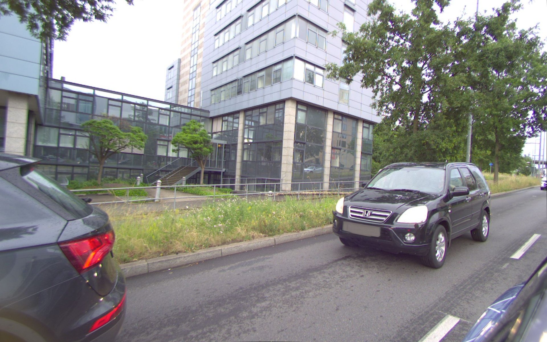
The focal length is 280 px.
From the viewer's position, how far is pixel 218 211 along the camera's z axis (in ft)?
21.4

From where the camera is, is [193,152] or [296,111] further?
[193,152]

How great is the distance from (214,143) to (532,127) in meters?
29.9

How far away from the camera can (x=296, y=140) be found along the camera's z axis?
24.6 meters

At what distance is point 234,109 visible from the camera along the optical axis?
30.5 meters

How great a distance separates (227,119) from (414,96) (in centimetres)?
2362

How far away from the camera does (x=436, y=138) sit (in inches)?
444

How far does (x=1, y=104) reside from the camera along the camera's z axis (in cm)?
1660

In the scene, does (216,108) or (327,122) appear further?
(216,108)

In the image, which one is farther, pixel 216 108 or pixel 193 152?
pixel 216 108

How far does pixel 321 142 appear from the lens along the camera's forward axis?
1052 inches

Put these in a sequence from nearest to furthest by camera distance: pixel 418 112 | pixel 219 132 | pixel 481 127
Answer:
1. pixel 418 112
2. pixel 481 127
3. pixel 219 132

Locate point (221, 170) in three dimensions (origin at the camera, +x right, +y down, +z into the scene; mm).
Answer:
(-5500, 234, 32129)

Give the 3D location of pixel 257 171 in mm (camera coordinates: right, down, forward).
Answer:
(-1182, 366, 27428)

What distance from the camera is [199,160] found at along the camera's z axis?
90.6 ft

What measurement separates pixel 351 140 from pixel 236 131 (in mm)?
12411

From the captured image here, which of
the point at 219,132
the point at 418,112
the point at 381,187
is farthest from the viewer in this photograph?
the point at 219,132

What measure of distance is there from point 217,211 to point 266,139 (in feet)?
66.8

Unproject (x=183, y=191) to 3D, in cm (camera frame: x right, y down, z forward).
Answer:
(-751, 196, 2452)

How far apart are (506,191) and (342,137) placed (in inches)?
541

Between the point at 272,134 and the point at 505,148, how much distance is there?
63.9ft

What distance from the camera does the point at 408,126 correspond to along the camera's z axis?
46.6ft

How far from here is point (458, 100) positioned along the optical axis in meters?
11.1
